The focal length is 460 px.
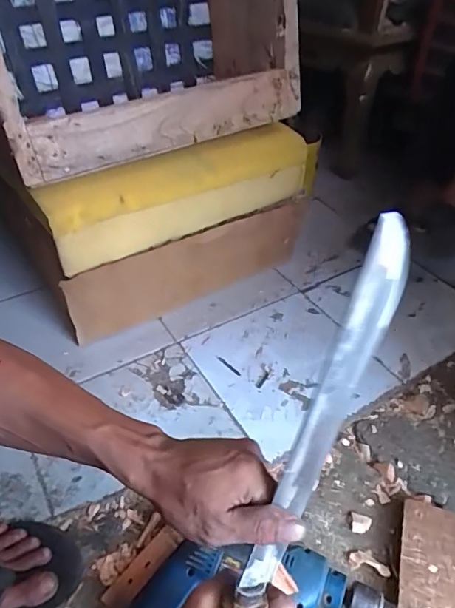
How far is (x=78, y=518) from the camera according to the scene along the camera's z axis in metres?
0.626

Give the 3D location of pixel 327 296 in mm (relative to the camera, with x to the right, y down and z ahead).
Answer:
(211, -16, 963)

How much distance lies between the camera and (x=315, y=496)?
25.97 inches

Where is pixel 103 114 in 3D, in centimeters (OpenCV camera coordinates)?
(-17.7, -27.2, 65.7)

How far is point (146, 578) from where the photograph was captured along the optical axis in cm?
56.7

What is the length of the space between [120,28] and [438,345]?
824mm

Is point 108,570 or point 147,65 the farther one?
point 147,65

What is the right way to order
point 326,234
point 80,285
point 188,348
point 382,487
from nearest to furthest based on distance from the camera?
point 382,487, point 80,285, point 188,348, point 326,234

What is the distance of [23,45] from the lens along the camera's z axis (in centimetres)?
75.5

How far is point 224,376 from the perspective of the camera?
2.642 feet

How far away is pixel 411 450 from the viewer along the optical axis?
2.350 ft

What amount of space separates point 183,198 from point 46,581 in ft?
1.868

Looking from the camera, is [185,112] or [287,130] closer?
[185,112]

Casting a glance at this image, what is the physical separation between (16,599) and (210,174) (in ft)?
2.143

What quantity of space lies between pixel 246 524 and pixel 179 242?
0.576 m

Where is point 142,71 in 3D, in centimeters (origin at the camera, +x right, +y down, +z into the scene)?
(-16.1, -43.8, 86.4)

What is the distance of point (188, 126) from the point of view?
2.364 feet

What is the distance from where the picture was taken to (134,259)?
79.3 centimetres

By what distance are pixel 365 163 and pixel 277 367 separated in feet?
2.416

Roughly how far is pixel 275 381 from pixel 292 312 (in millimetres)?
183

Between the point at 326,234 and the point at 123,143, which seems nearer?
the point at 123,143

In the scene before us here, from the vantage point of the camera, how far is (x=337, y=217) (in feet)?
3.839

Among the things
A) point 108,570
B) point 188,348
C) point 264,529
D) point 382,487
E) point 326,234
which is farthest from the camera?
point 326,234
